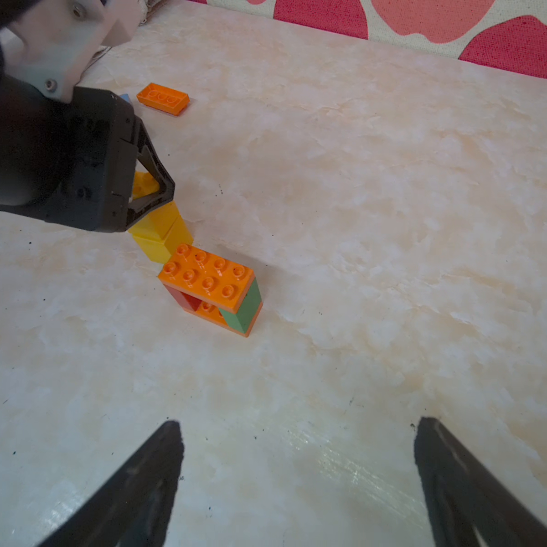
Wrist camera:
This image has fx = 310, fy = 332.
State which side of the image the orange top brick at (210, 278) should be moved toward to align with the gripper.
Right.

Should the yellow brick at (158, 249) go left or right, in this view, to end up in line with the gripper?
Right.

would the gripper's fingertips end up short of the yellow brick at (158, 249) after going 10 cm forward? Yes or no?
Yes.

